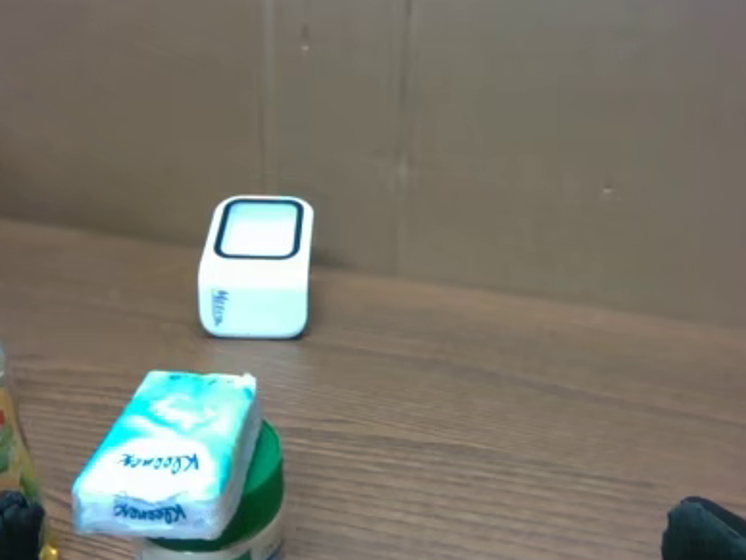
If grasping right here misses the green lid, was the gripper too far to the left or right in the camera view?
right
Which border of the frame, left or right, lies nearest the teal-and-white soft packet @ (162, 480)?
left
